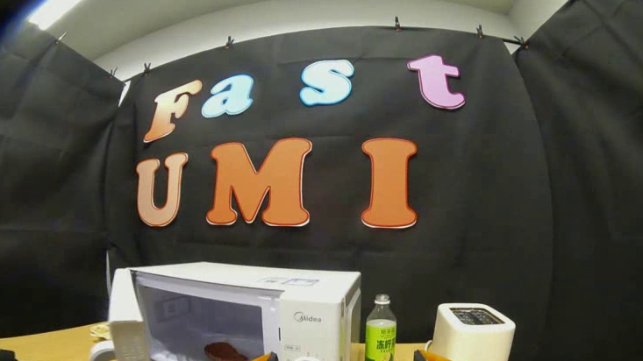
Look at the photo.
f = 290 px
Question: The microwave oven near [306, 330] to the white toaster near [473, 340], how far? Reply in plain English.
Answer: 27.2 cm or so.

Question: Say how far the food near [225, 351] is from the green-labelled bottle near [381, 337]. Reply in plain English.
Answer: Roughly 31.3 cm in a straight line.

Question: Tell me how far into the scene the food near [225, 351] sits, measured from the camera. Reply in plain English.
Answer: 42.5 cm or so.

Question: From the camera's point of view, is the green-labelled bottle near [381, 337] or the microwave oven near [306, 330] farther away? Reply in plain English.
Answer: The green-labelled bottle is further.

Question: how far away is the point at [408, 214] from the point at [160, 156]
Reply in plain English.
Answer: They're about 91.3 cm apart.

